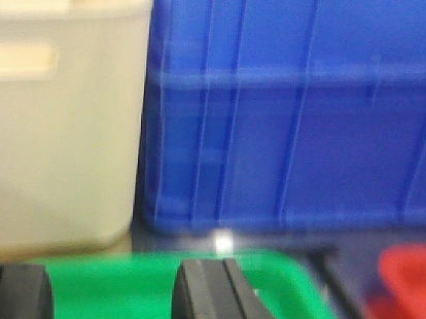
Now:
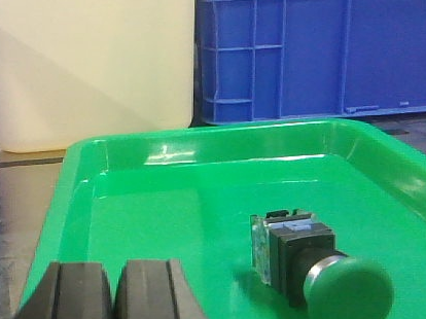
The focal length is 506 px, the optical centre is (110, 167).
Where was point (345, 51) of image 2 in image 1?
[288, 168]
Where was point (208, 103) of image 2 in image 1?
[150, 199]
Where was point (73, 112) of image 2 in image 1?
[6, 220]
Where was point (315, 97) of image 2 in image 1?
[255, 206]
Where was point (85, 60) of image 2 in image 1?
[21, 174]
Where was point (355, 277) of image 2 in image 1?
out of view
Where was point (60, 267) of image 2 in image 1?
on the gripper
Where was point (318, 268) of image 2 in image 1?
out of view
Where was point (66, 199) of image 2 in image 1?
out of view
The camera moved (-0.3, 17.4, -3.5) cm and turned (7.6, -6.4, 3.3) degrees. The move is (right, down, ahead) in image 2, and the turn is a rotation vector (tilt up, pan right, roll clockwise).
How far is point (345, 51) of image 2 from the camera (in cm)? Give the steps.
Same point in image 1: (288, 168)
Lens distortion: small
Without the rotation = (288, 168) rotated by (-7.6, 6.4, -3.3) degrees = (358, 225)
Shift in y = 225 - 51 = 174 px
Pixels from centre = 225 - 167 = 58 px
Depth = (focal length × move down - pixels from centre × move ahead) / shift = (506 × 17.4 - 58 × (-3.5)) / 174 = (8804.4 - (-203)) / 174 = 9007.4 / 174 = 51.8 cm
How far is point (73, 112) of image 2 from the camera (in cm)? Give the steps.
Same point in image 1: (6, 220)
Lens distortion: small
Without the rotation = (6, 220) rotated by (-7.6, 6.4, -3.3) degrees = (67, 292)
Shift in y = 292 - 112 = 180 px
Pixels from centre = 292 - 167 = 125 px
Depth = (focal length × move down - pixels from centre × move ahead) / shift = (506 × 17.4 - 125 × (-3.5)) / 180 = (8804.4 - (-437.5)) / 180 = 9241.9 / 180 = 51.3 cm
